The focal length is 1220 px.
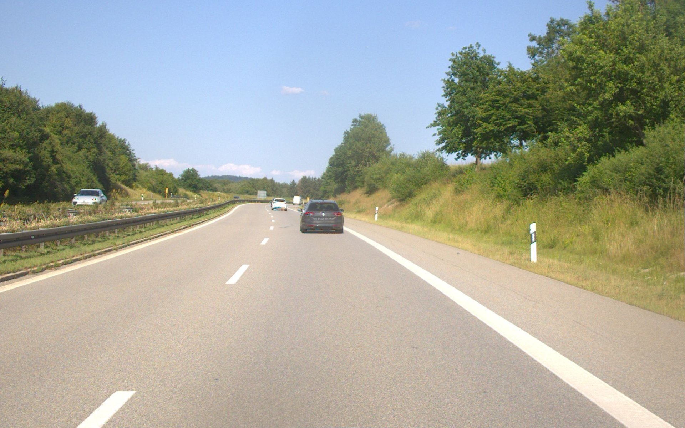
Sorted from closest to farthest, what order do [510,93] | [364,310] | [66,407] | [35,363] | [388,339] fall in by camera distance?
[66,407] < [35,363] < [388,339] < [364,310] < [510,93]

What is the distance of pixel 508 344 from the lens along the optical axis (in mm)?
12513

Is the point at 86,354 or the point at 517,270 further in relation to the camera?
the point at 517,270

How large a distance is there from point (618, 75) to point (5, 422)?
39.9 meters

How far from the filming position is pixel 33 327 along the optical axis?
14.1 m

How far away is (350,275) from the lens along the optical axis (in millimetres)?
23157

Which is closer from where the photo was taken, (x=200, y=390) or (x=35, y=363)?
(x=200, y=390)

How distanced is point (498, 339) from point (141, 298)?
6.80 m

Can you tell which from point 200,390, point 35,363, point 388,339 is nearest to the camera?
point 200,390

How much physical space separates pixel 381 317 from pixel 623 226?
23734mm

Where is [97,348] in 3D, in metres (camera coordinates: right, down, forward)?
(-2.40, 1.36, 12.05)

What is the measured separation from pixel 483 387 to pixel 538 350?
8.02 feet

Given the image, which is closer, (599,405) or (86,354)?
(599,405)

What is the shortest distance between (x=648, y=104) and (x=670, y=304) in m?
30.2

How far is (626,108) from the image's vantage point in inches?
1815

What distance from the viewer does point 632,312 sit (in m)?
16.0

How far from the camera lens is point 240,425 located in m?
8.07

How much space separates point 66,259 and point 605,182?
2373 centimetres

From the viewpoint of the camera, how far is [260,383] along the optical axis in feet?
32.4

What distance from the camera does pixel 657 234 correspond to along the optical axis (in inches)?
1309

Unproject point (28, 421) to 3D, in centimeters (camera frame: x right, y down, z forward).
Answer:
(-211, 143, 828)

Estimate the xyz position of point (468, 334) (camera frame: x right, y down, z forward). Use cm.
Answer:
(141, 136, 1340)

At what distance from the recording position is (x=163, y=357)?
11433 millimetres
